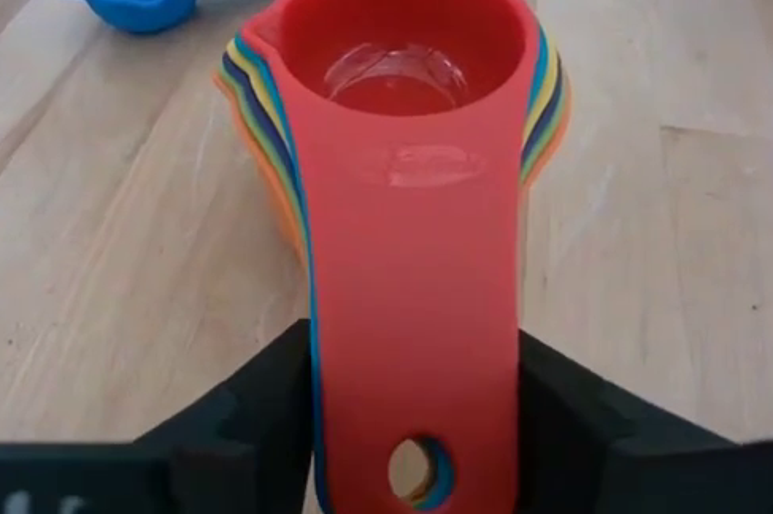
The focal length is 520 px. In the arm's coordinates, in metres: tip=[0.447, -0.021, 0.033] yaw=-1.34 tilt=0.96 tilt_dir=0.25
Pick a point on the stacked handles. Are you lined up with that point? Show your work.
Stacked handles: at (416, 422)
Spot straight below the gripper: (388, 339)
Offset right in the picture ≈ 0.003 m
Offset up in the picture ≈ -0.024 m
Picture right, in the arm's axes = (cos(yaw), sin(yaw)) = (cos(-1.34), sin(-1.34)) = (0.229, -0.973)
Picture up, in the arm's axes = (-sin(yaw), cos(yaw)) = (0.973, 0.229)
Move = offset right × picture right + offset up × picture up = 0.003 × (0.229, -0.973) + (-0.024) × (0.973, 0.229) = (-0.023, -0.008) m
Target = tip + move = (0.447, -0.021) + (-0.023, -0.008) = (0.424, -0.029) m
Distance to move = √((-0.023)² + (-0.008)²) = 0.024 m
Lined up (within 0.02 m)? 0.024 ≥ 0.02, so no
